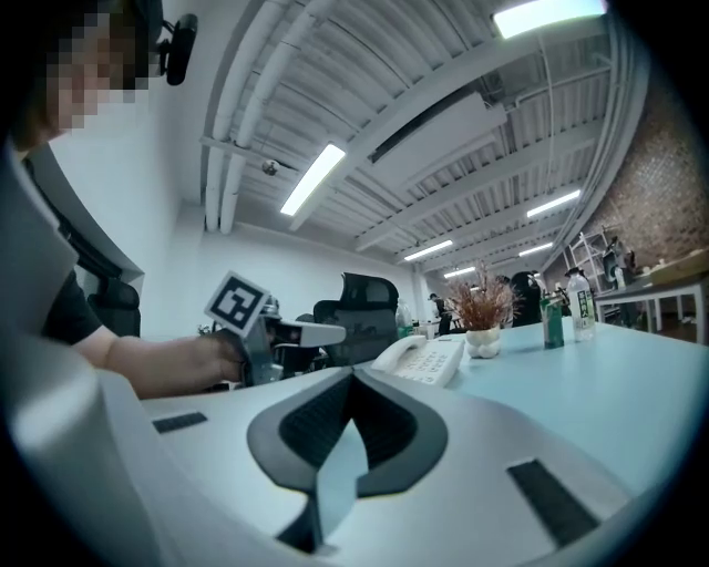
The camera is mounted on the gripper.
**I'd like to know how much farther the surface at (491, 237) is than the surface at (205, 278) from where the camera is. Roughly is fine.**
2.1 m

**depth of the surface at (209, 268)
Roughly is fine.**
2.2 m

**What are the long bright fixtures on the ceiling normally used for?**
Lighting the room.

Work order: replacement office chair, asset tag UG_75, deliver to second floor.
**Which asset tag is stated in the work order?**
UG_75

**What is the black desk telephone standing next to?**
The telephone is white; it is beside a potted plant.

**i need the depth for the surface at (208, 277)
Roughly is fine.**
2.2 m

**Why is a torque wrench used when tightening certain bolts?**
It allows a bolt to be tightened to a specified torque, which helps prevent both loosening and damage.

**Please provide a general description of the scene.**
The photo shows an office-like room with a pale table holding a telephone, a pot of dried reddish-brown stems and bottles. A person at the left holds a device bearing a square black-and-white marker, and black mesh chairs stand beyond the table. Overhead are white pipes, beams and bright strip lights, with a brick wall at the right.

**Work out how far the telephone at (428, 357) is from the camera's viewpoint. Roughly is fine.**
0.3 m

